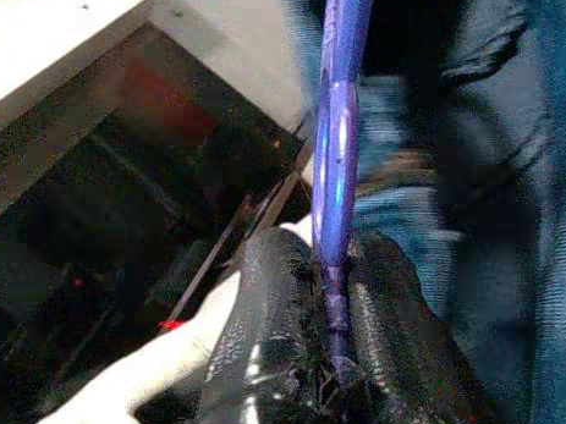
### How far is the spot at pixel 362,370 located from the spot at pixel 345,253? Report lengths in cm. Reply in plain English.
Between the spot at pixel 362,370 and the spot at pixel 345,253, the distance is 2 cm.

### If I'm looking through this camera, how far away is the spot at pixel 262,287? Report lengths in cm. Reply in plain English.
The image puts the spot at pixel 262,287 at a depth of 7 cm.

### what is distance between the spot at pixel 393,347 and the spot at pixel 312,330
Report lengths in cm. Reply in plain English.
The 3D distance between the spot at pixel 393,347 and the spot at pixel 312,330 comes to 1 cm.

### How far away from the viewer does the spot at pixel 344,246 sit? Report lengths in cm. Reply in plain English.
The z-distance from the camera to the spot at pixel 344,246 is 8 cm.

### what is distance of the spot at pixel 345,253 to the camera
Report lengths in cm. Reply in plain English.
Seen from the camera, the spot at pixel 345,253 lies at a depth of 8 cm.

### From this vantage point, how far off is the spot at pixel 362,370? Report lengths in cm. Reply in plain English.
The spot at pixel 362,370 sits 7 cm from the camera.

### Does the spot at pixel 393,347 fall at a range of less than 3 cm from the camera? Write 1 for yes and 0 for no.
0

